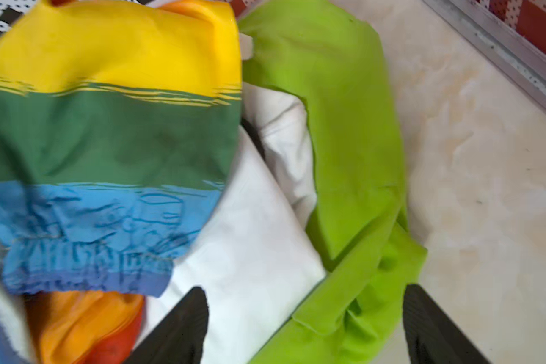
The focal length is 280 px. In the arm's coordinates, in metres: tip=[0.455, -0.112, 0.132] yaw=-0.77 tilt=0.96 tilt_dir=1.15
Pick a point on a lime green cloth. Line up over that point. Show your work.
Lime green cloth: pixel (349, 141)
Spot straight below the gripper: (367, 293)
Error right in the picture ≈ 0.001 m
Error up in the picture ≈ 0.083 m
Picture right, in the arm's axes = (cos(yaw), sin(yaw)) = (cos(-0.77), sin(-0.77)) = (0.718, -0.696)
Picture up, in the arm's axes = (-sin(yaw), cos(yaw)) = (0.696, 0.718)
Move = error right · picture right + error up · picture up = 0.001 · (0.718, -0.696) + 0.083 · (0.696, 0.718) = (0.058, 0.059) m
Target = tip + move = (0.455, -0.112) + (0.058, 0.059) = (0.513, -0.053) m
Length of the move = √(0.058² + 0.059²) = 0.083 m
Lined up before moving (within 0.02 m)? 0.083 ≥ 0.02, so no
